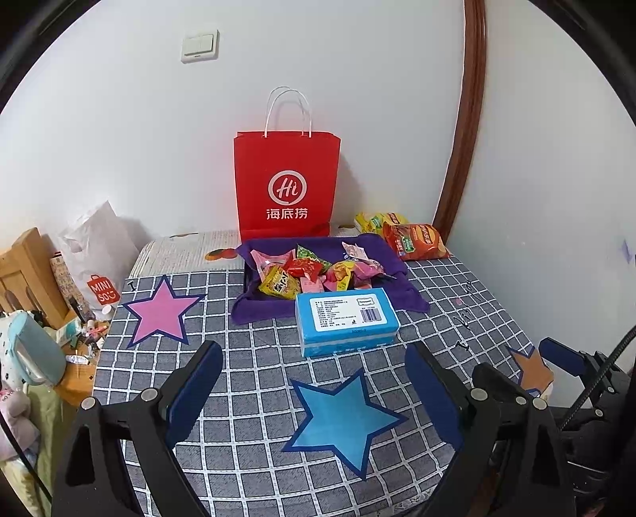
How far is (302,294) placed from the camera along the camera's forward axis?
398mm

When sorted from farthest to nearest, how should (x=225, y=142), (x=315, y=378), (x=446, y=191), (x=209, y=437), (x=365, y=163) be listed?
(x=446, y=191), (x=365, y=163), (x=225, y=142), (x=315, y=378), (x=209, y=437)

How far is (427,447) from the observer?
0.832 feet

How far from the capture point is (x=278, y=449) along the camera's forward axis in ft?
0.818

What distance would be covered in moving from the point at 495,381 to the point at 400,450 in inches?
8.97

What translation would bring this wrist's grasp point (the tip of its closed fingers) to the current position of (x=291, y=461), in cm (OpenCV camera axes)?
(-2.7, 19.4, 10.7)

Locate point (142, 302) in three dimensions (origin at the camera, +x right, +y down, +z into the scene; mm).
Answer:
(-350, 53, 411)

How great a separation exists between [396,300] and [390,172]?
43.0 cm

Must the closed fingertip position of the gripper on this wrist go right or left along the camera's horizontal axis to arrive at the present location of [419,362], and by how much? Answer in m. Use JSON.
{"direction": "right", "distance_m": 0.047}

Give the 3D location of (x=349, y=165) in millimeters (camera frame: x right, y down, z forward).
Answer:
(102, -309, 631)

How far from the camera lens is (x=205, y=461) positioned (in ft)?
0.717

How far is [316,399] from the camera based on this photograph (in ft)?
1.030

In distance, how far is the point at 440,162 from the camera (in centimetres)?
68.3

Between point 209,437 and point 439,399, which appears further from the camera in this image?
point 209,437

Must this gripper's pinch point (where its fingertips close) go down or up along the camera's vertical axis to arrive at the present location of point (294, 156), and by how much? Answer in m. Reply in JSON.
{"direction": "up", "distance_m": 0.283}

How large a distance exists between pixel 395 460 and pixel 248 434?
19.7 cm

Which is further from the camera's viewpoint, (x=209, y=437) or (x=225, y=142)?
(x=225, y=142)

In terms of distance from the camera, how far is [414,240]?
594 millimetres

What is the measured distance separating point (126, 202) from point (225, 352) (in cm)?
52.2

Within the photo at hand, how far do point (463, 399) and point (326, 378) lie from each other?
0.302 meters

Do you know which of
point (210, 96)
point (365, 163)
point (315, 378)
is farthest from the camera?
point (365, 163)

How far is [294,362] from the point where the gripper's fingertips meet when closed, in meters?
0.251

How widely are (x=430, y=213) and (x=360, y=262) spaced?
1.737ft

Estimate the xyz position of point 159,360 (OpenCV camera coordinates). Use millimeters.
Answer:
(-249, 137, 324)

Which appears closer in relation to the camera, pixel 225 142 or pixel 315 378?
pixel 315 378

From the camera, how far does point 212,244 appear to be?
59.4 centimetres

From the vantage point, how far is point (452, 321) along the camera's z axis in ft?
1.447
